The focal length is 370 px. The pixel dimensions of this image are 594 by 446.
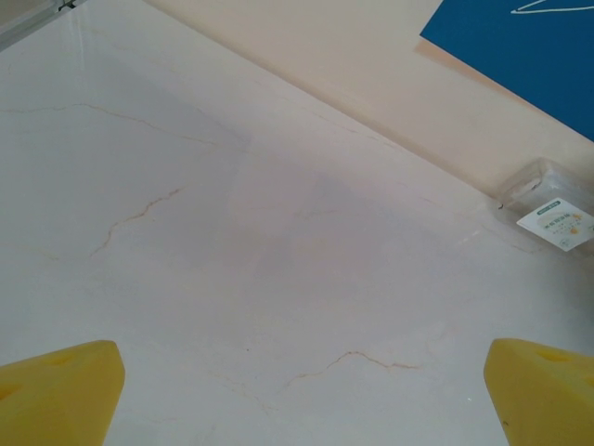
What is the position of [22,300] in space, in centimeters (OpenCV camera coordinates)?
(-18.7, 5.3, 24.5)

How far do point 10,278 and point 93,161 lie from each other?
0.12 meters

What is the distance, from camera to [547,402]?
0.07m

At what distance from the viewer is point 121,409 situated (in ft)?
0.77

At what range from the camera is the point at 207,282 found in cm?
29.9

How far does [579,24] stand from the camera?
1.114 ft

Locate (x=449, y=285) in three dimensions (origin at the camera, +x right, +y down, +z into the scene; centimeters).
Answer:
(16.5, 6.9, 39.5)

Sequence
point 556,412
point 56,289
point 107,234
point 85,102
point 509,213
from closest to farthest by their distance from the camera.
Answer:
1. point 556,412
2. point 56,289
3. point 107,234
4. point 85,102
5. point 509,213

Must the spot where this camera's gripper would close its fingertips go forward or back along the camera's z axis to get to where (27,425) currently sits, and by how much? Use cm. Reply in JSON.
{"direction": "back", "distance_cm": 3.0}

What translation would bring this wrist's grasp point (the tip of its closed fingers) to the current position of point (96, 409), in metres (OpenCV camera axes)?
(-0.048, 0.008, -0.010)

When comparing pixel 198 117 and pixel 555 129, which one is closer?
pixel 198 117

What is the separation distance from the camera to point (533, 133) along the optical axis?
1.412ft

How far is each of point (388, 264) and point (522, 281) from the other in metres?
0.20

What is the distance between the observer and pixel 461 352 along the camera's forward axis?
0.36 meters

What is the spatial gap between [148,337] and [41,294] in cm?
7.9

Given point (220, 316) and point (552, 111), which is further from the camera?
point (552, 111)

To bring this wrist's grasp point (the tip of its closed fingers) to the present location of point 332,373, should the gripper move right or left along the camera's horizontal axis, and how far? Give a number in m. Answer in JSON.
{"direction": "right", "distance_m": 0.027}

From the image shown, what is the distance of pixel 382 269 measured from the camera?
1.222 feet

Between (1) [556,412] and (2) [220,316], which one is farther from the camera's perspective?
(2) [220,316]

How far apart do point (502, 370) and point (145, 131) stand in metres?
0.35

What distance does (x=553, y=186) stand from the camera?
42.7 centimetres

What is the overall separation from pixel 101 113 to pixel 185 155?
0.282 feet

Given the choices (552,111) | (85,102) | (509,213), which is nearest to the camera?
(85,102)

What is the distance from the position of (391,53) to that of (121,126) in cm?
29.8

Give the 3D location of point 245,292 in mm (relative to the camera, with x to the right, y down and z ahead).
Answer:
(-44, 59, 307)

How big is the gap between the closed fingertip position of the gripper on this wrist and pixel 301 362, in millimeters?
216

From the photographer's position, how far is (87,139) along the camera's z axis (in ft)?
1.06
